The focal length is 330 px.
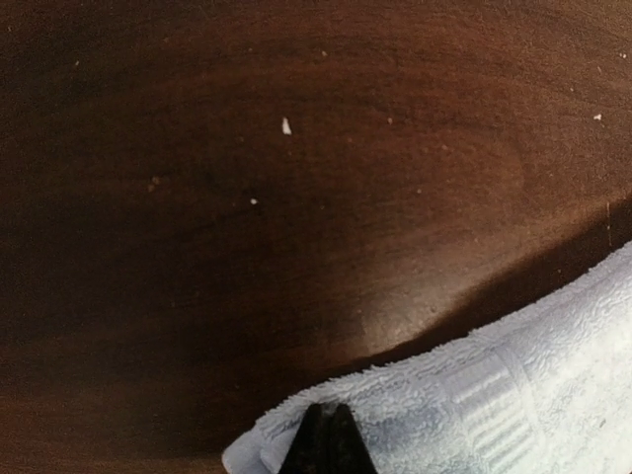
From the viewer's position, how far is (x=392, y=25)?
82mm

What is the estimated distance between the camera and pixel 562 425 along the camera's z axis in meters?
0.097

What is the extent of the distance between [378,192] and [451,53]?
0.167ft

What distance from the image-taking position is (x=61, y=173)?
0.252 feet

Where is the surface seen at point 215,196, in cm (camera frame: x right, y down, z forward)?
(-2.9, -1.3, 8.4)

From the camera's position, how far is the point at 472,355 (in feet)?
0.296

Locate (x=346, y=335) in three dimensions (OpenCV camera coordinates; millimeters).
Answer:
(6, 26, 94)

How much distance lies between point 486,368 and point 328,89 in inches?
3.71

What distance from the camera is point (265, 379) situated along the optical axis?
93 mm

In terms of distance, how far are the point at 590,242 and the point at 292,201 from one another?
11.3cm

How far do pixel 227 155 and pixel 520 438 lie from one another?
13.6 centimetres

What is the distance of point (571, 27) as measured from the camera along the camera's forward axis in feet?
0.290

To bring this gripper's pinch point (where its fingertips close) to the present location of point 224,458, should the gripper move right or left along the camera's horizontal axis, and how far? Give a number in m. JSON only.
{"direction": "left", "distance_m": 0.034}

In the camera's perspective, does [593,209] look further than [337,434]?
Yes

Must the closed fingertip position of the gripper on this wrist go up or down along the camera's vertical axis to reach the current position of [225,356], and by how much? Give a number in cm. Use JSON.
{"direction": "up", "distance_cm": 2.1}

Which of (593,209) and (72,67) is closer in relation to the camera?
(72,67)

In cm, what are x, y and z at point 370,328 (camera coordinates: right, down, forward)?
(1.4, 2.4, 9.4)

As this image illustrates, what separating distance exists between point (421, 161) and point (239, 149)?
0.050m

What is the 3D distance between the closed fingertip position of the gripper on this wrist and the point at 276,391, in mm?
18

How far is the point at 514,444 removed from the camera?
93mm

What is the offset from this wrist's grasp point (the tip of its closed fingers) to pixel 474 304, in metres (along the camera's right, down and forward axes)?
(0.047, -0.035, 0.005)

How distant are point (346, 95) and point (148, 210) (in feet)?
0.205

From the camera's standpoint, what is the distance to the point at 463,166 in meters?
0.091

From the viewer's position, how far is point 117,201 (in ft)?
0.265
